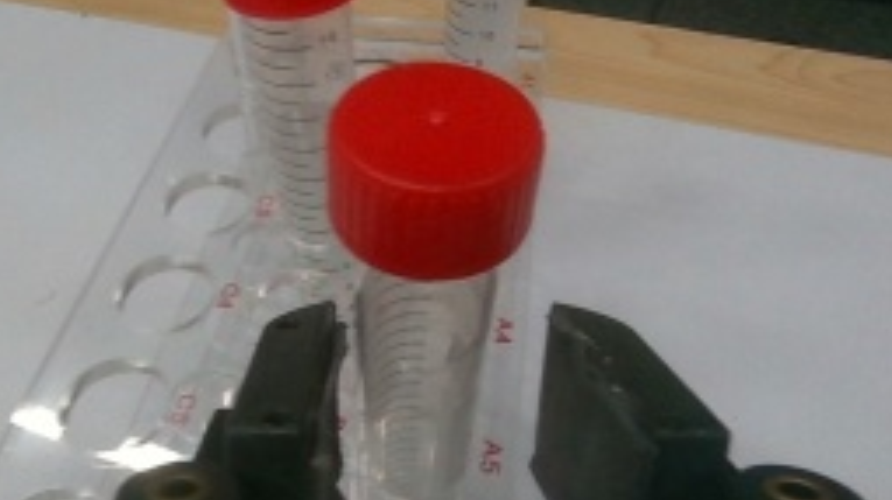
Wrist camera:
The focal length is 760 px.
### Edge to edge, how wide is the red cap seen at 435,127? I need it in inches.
Approx. 0.7 in.

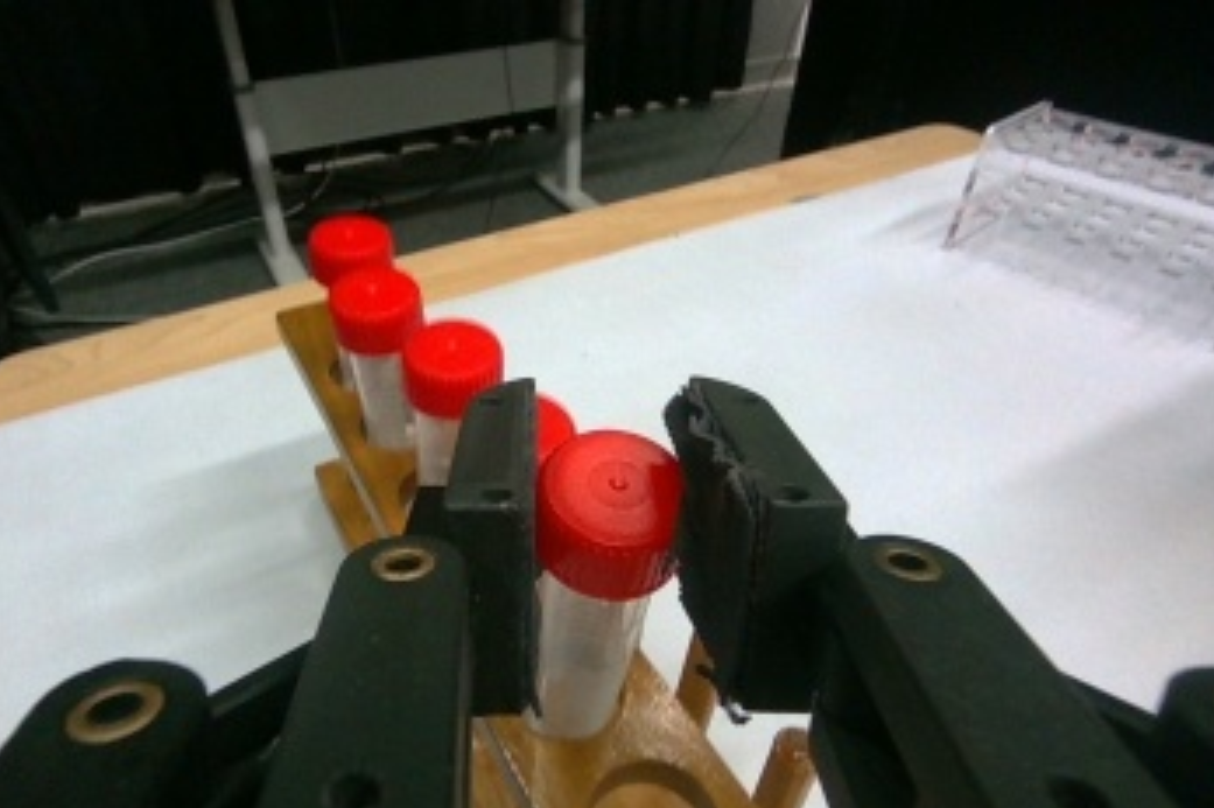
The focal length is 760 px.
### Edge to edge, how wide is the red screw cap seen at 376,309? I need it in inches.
Approx. 0.7 in.

